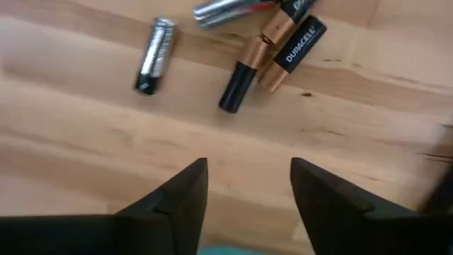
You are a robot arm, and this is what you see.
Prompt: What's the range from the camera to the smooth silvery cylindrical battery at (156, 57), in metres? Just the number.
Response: 0.139

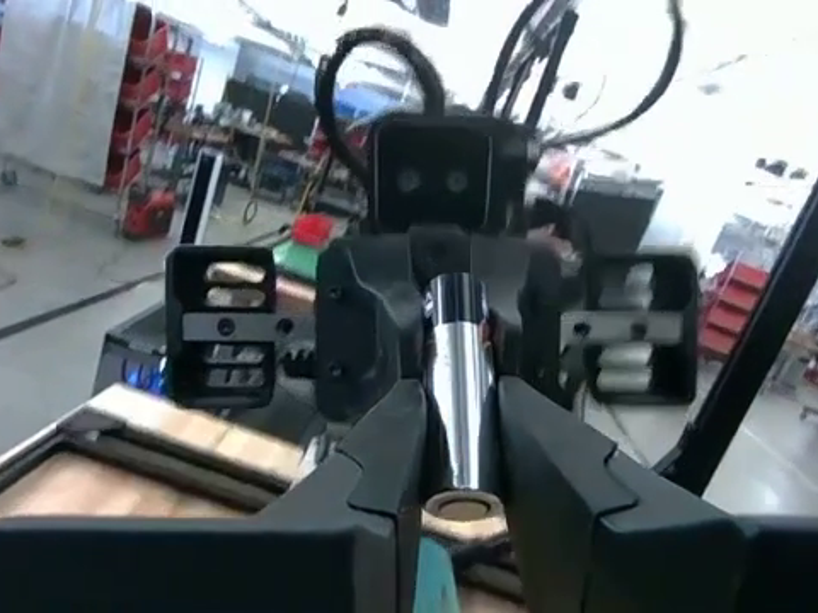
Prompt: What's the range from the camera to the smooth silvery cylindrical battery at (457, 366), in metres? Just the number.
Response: 0.100

